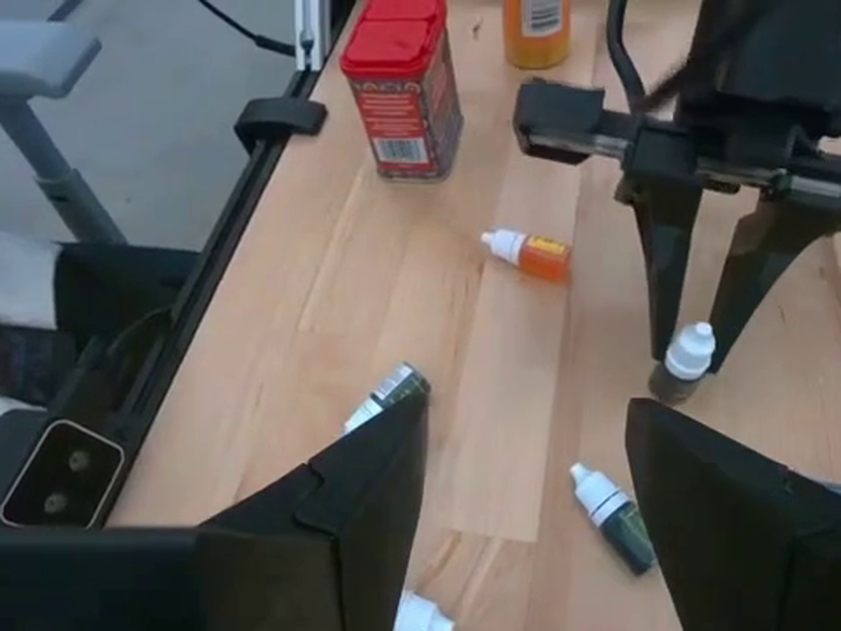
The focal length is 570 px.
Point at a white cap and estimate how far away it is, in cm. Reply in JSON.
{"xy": [691, 349], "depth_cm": 22.6}
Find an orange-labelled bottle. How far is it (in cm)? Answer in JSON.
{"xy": [535, 53], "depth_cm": 38.4}
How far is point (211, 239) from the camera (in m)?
0.341
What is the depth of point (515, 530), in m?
0.240
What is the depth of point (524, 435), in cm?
26.1
